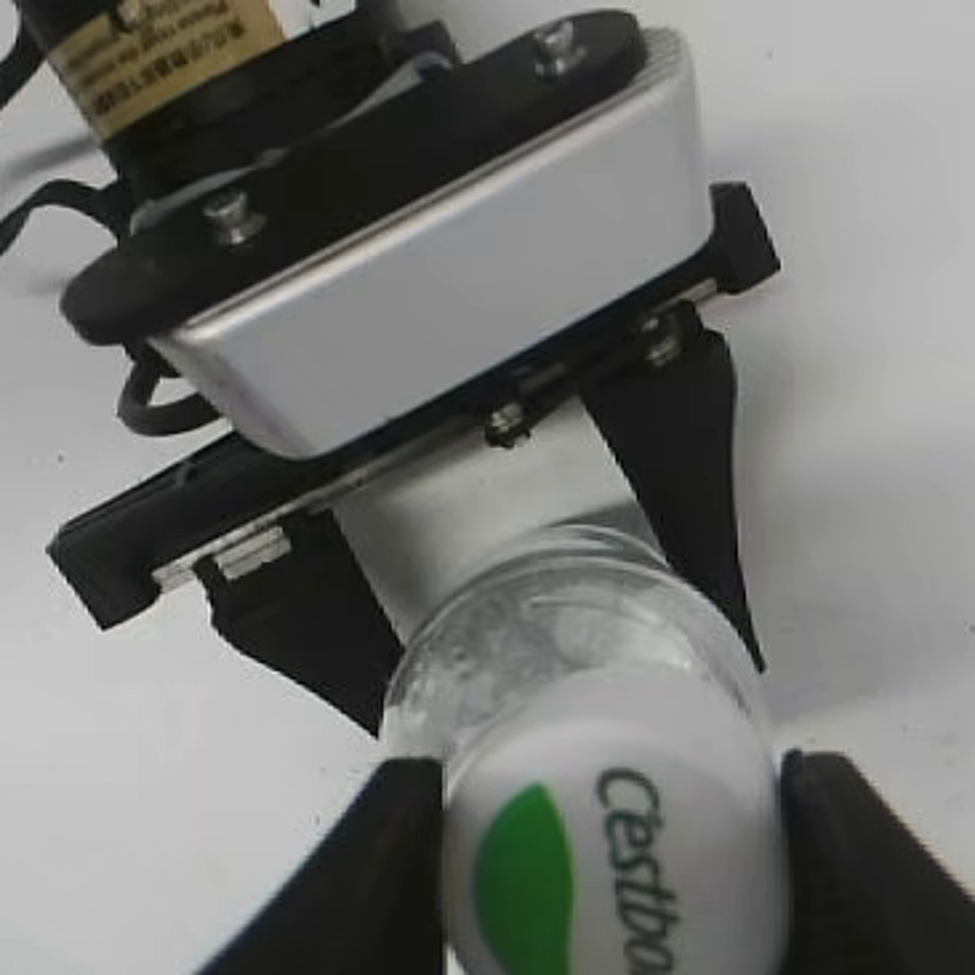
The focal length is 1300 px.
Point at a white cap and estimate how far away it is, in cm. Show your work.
Pixel: (614, 893)
Opposite edges: (444, 887), (782, 847)
Size in the image = sqrt((782 - 444)^2 + (887 - 847)^2) = 340 px
True size ≈ 2.8 cm
Distance from the camera = focal length * true size / size in the image = 1300 * 2.8 / 340 = 10.7 cm
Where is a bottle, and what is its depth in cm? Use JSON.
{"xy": [584, 699], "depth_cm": 10.8}
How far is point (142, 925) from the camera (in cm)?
30.2
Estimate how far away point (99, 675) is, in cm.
29.8
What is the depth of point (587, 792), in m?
0.104
